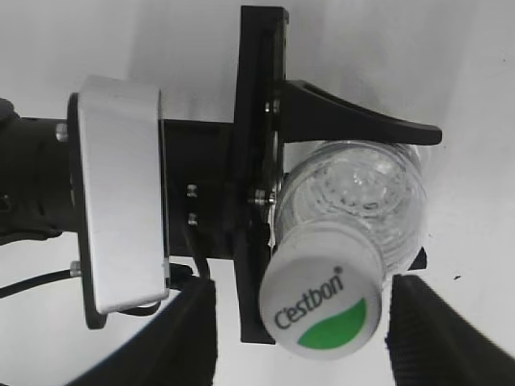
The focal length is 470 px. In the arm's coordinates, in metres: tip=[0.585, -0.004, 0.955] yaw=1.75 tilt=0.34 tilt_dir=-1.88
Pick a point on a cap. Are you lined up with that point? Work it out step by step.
Cap: at (321, 301)
Where the gripper would land: (304, 311)
Error right in the image ≈ 0.005 m
Error up in the image ≈ 0.004 m
Image right, in the arm's axes = (cos(yaw), sin(yaw)) = (cos(1.75), sin(1.75)) = (-0.178, 0.984)
Image up, in the arm's axes = (-sin(yaw), cos(yaw)) = (-0.984, -0.178)
Move = error right × image right + error up × image up = 0.005 × (-0.178, 0.984) + 0.004 × (-0.984, -0.178) = (-0.005, 0.004) m
Goal = tip + move = (0.585, -0.004) + (-0.005, 0.004) = (0.580, 0.000) m
Distance to move = √((-0.005)² + 0.004²) = 0.006 m
Lined up (within 0.02 m)? 0.006 < 0.02, so yes
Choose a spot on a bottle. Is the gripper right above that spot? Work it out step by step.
Bottle: at (360, 197)
Where the gripper would land: (304, 311)
Error right in the image ≈ 0.003 m
Error up in the image ≈ 0.015 m
Image right, in the arm's axes = (cos(yaw), sin(yaw)) = (cos(1.75), sin(1.75)) = (-0.178, 0.984)
Image up, in the arm's axes = (-sin(yaw), cos(yaw)) = (-0.984, -0.178)
Move = error right × image right + error up × image up = 0.003 × (-0.178, 0.984) + 0.015 × (-0.984, -0.178) = (-0.015, 0.000) m
Goal = tip + move = (0.585, -0.004) + (-0.015, 0.000) = (0.570, -0.004) m
Distance to move = √((-0.015)² + 0.000²) = 0.015 m
Lined up (within 0.02 m)? 0.015 < 0.02, so yes
